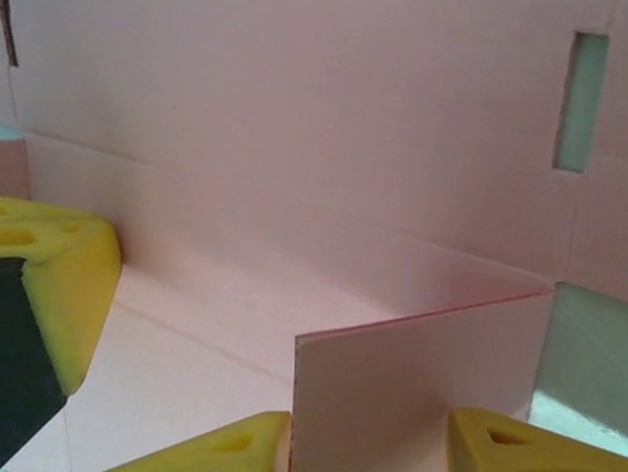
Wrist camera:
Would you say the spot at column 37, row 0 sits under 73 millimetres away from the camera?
nope
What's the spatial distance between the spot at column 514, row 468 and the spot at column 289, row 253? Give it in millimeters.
68
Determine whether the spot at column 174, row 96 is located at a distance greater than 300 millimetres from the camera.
nope
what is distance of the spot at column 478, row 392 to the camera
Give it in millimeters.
93
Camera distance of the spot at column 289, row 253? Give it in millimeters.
126
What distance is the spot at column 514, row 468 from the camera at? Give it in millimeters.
69
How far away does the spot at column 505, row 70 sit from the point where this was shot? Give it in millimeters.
89
